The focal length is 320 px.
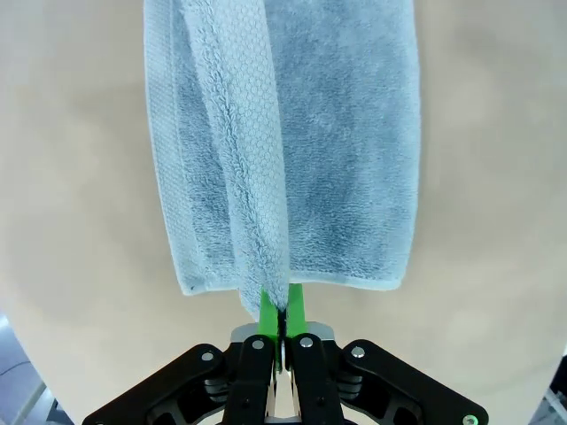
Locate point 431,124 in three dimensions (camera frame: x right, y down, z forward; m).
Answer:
(0.092, -0.058, 0.176)

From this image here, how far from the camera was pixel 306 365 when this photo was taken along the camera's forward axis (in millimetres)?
93

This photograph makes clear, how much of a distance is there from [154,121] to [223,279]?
0.104 meters

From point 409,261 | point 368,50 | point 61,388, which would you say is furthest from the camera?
point 61,388

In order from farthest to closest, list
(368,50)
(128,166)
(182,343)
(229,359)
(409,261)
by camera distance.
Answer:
(182,343)
(409,261)
(128,166)
(368,50)
(229,359)

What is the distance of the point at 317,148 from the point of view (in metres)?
0.173

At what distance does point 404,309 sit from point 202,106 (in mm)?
191

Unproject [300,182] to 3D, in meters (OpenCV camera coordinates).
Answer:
(0.011, -0.021, 0.179)

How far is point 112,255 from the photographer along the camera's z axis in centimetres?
20.2

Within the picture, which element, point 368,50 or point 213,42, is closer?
point 213,42

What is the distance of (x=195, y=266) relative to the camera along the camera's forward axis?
0.637 ft

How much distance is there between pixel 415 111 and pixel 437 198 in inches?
2.37

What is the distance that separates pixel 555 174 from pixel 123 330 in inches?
14.29

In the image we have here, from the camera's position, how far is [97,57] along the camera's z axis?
160 mm

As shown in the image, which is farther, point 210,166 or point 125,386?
point 125,386

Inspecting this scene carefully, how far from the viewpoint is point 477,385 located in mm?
251

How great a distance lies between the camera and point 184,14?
0.143 meters

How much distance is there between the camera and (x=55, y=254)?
0.202m

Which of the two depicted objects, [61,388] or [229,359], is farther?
[61,388]

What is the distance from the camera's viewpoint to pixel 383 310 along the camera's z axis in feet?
0.711

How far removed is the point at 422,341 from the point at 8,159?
13.95 inches

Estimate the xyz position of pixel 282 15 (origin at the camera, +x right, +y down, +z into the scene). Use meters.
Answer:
(0.000, -0.110, 0.149)

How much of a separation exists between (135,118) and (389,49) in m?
0.152
